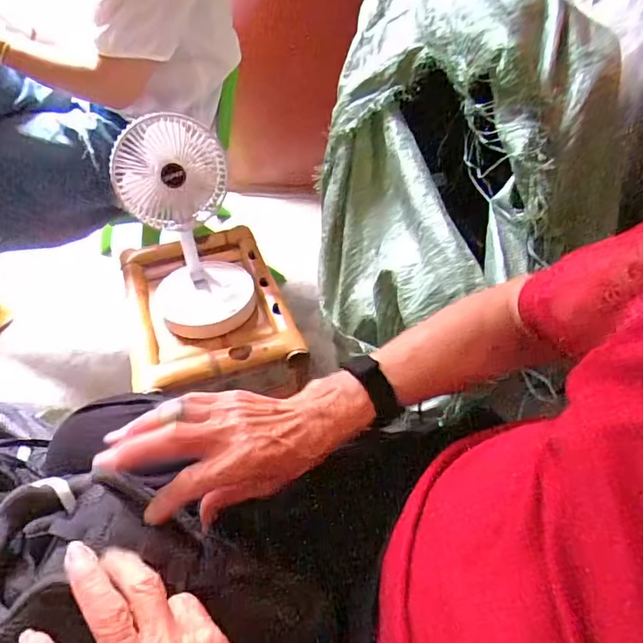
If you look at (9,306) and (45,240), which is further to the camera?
(9,306)

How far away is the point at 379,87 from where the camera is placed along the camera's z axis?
80.7 cm

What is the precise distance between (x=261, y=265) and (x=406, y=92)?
39.4cm

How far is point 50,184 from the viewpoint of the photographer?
3.192 ft

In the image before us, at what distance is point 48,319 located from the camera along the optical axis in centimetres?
126.1

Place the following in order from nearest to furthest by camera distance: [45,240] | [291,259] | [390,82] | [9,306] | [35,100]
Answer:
[390,82] → [35,100] → [45,240] → [9,306] → [291,259]

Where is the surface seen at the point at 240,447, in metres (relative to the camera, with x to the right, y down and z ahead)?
(-0.055, 0.087, 0.338)

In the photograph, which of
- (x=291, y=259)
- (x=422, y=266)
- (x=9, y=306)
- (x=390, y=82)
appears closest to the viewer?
(x=422, y=266)

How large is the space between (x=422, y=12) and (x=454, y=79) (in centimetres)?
14.2

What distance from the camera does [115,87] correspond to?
2.894 feet

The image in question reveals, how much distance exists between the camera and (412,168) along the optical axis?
74.6cm

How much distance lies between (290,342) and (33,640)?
560 mm

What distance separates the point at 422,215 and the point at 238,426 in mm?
474

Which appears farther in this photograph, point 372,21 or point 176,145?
point 372,21

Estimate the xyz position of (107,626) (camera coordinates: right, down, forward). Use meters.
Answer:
(-0.107, 0.152, 0.246)

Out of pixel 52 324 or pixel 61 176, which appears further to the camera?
pixel 52 324

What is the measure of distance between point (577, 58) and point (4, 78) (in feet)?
3.14

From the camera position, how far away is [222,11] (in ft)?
3.10

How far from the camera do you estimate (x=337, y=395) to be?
0.40 m

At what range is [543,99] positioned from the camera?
2.155 ft

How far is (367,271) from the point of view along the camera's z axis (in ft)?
2.70

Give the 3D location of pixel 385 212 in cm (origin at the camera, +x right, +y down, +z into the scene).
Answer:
(10.7, -18.2, 82.6)

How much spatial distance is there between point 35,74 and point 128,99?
160mm
